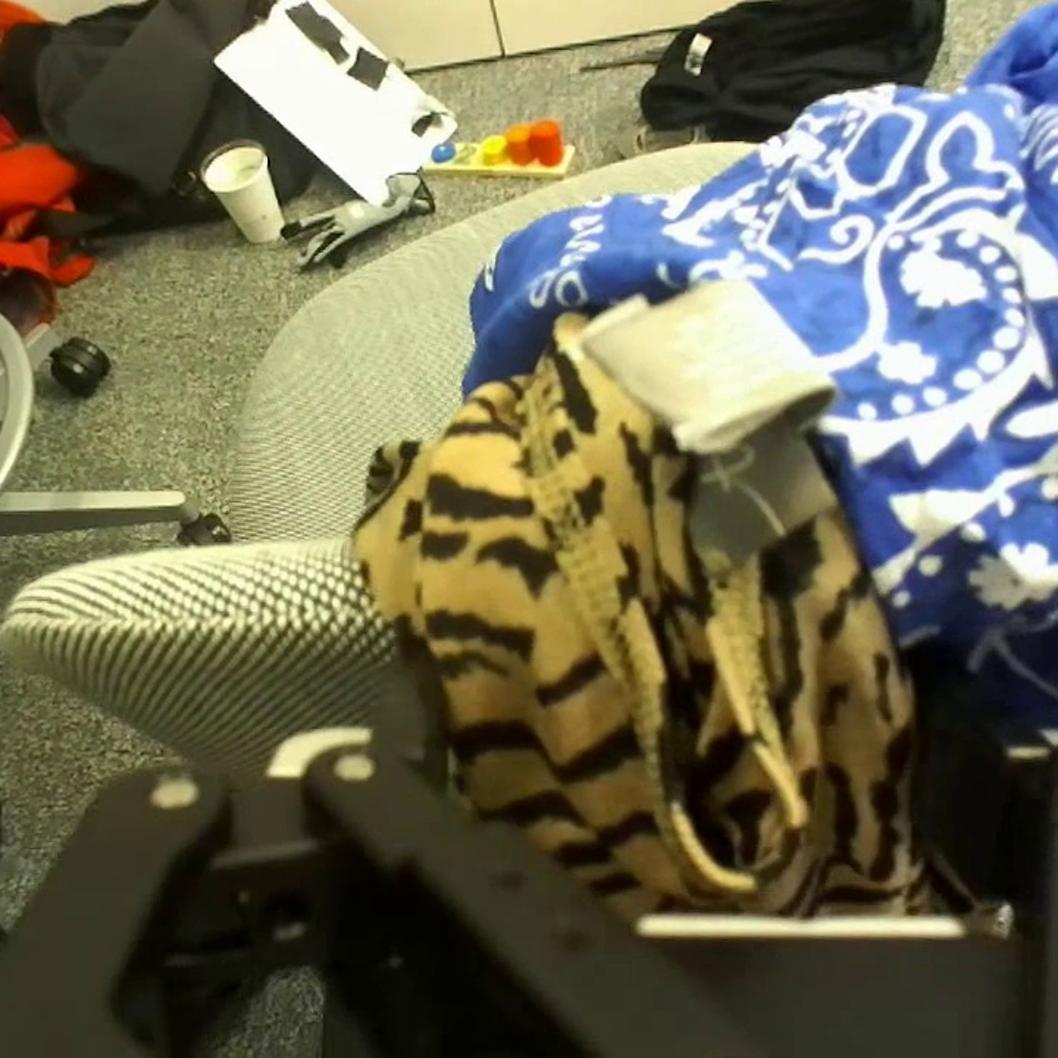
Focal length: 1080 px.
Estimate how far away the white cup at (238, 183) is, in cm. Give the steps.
Physical size ≈ 14.1 cm
Edges: (228, 144), (254, 242)
Apparent size = √((254 - 228)² + (242 - 144)²) = 101 px
Distance = focal length · physical size / apparent size = 1080 · 14.1 / 101 = 150.8 cm
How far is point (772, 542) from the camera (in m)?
0.132
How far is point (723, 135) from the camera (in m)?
1.385
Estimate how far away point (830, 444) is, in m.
0.132
